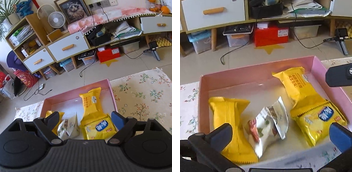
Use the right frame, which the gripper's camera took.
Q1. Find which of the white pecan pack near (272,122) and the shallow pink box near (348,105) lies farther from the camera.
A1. The shallow pink box

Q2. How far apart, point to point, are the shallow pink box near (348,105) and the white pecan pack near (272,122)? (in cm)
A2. Approximately 14.1 centimeters

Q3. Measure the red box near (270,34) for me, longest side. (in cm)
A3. Approximately 23.6 centimeters

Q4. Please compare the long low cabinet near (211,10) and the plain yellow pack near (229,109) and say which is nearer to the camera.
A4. The plain yellow pack

